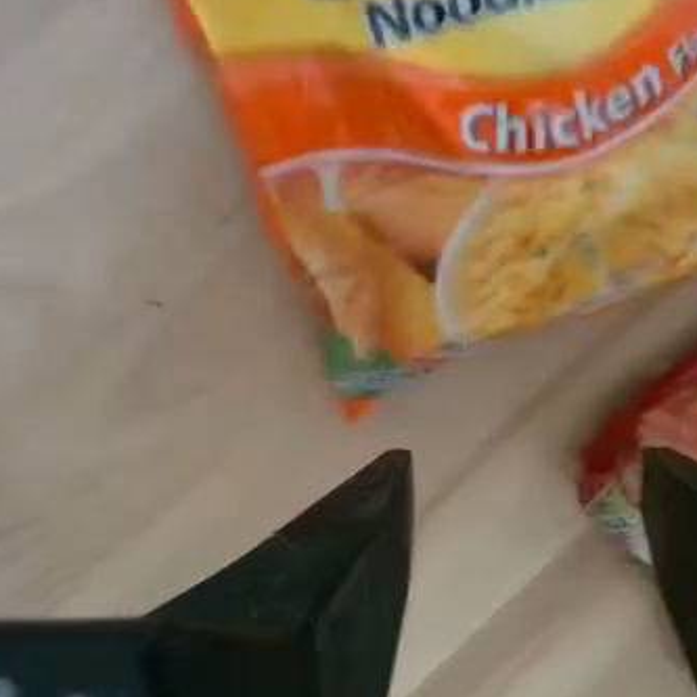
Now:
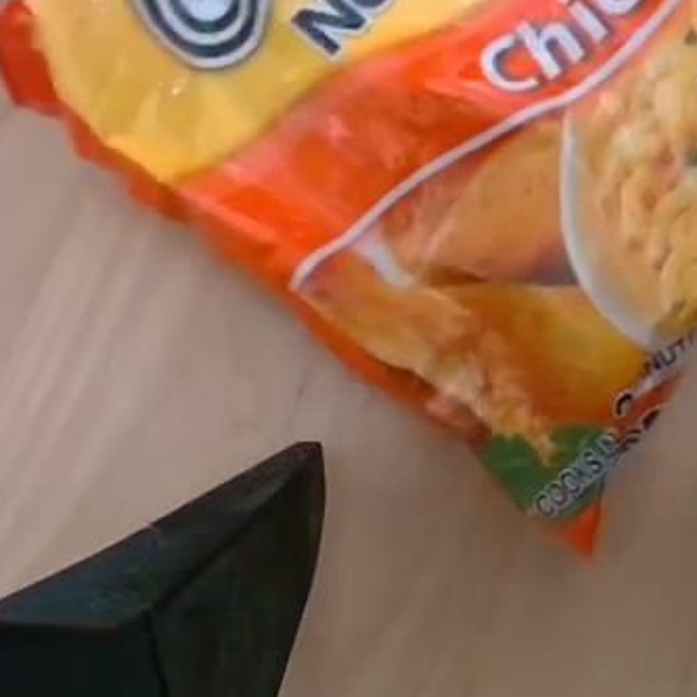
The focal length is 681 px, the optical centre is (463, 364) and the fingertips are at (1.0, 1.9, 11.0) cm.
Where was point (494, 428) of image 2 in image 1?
[336, 324]
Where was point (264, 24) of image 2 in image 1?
out of view
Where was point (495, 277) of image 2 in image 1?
[392, 246]
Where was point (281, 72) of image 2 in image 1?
[338, 29]
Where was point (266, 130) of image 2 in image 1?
[305, 57]
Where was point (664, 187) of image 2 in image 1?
[516, 257]
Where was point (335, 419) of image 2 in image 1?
[237, 251]
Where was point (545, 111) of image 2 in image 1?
[481, 169]
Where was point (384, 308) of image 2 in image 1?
[312, 218]
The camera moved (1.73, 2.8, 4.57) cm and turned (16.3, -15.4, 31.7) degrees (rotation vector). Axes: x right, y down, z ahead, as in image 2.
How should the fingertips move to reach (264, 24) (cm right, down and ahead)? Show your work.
Match in image 1: out of view, so can't triangulate
Estimated depth: about 9.2 cm
Right of the camera = (x - centre x) * depth / focal length = (264 - 463) * 9.2 / 681 = -2.7 cm
Down from the camera = (y - centre y) * depth / focal length = (24 - 364) * 9.2 / 681 = -4.6 cm
From the fingertips = (right, down, depth) - fingertips = (-2.7, -4.6, 9.2) - (1.0, 1.9, 11.0) = (-3.7, -6.5, -1.8) cm
Would the fingertips close on that exact spot? no
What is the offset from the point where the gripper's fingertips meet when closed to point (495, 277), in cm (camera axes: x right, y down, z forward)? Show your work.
Match in image 1: (392, 246)
Lens distortion: small
Without the rotation = (392, 246) rotated by (-16.3, 15.4, -31.7) degrees = (570, 437)
Disparity in y = 437 - 277 = 160 px
Pixels from centre = 437 - 364 = 73 px
Depth = (focal length * move down - pixels from centre * move ahead) / disparity = (681 * 2.8 - 73 * 4.57) / 160 = (1906.8 - 333.61) / 160 = 1573.19 / 160 = 9.8 cm
Right of the camera = (x - centre x) * depth / focal length = (495 - 463) * 9.8 / 681 = 0.5 cm
Down from the camera = (y - centre y) * depth / focal length = (277 - 364) * 9.8 / 681 = -1.3 cm
From the fingertips = (right, down, depth) - fingertips = (0.5, -1.3, 9.8) - (1.0, 1.9, 11.0) = (-0.5, -3.2, -1.2) cm
Would the fingertips close on that exact spot? no
